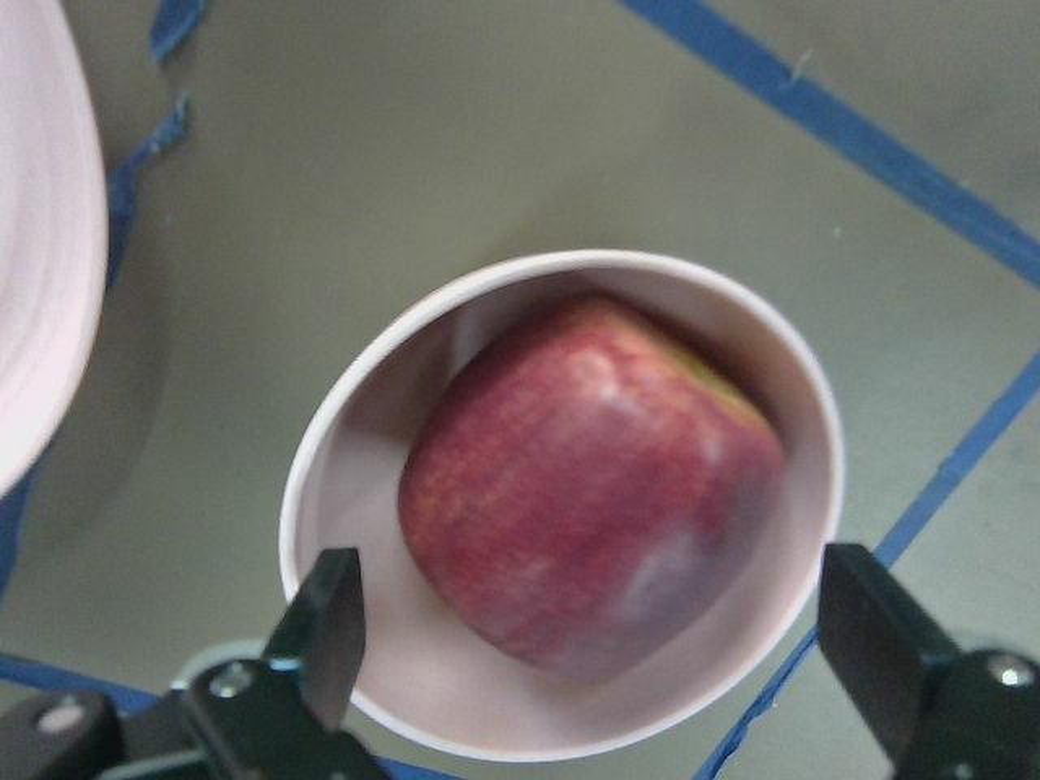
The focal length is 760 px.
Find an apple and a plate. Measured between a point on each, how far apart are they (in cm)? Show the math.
Apple: pixel (590, 478), depth ≈ 15.0 cm
Plate: pixel (52, 179), depth ≈ 15.7 cm
Difference in the image plane ≈ 12.6 cm
Depth difference = 15.7 - 15.0 = 0.7 cm
Distance = √(difference in the image plane² + depth difference²) = √(12.6² + 0.7²) = 12.6 cm
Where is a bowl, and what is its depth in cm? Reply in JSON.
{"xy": [434, 683], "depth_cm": 18.3}
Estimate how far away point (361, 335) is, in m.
0.20
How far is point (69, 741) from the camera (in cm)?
8.9
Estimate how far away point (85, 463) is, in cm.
20.0
